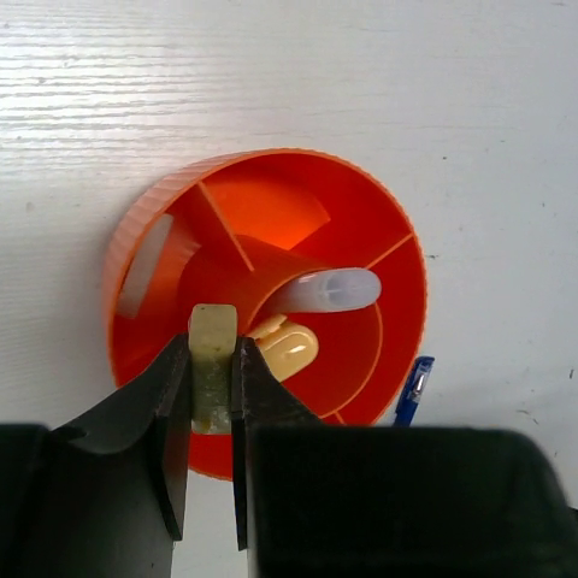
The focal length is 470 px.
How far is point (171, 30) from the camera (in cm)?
24.7
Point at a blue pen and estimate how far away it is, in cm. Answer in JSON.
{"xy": [411, 396], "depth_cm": 35.9}
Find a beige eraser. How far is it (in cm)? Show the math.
Pixel: (212, 331)
Edge pixels: (213, 305), (213, 434)
Span in pixels = 434 - 305 = 129 px
True span ≈ 3.8 cm
Distance = focal length * true span / span in pixels = 470 * 3.8 / 129 = 13.8 cm
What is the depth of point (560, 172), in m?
0.363
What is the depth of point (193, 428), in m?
0.138
